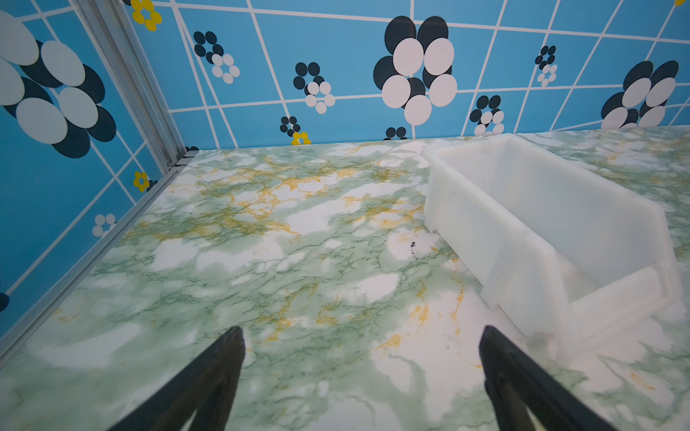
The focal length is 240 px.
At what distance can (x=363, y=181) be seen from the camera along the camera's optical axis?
352 mm

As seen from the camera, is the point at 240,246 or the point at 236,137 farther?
the point at 236,137

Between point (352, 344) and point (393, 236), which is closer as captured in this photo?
point (352, 344)

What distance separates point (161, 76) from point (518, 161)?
54.1 cm

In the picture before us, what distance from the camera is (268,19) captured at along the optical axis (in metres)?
0.38

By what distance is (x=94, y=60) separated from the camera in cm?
32.7

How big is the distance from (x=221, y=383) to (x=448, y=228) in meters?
0.21

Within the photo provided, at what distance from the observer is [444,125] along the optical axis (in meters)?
0.51

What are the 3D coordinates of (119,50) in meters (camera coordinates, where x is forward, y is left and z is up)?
(0.348, 0.348, 0.202)

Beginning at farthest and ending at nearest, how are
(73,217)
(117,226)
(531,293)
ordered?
1. (117,226)
2. (73,217)
3. (531,293)

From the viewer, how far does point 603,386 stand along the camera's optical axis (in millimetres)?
162

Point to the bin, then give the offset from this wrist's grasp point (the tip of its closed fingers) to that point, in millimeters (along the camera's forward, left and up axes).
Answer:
(486,223), offset (94, -100, 34)

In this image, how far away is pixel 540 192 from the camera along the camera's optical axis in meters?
0.25

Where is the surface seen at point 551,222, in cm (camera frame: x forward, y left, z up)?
(25.1, -20.0, -2.2)

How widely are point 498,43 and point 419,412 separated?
0.53 meters

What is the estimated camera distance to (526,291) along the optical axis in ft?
0.55

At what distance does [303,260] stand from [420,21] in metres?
0.41

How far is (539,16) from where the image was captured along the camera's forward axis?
423 mm
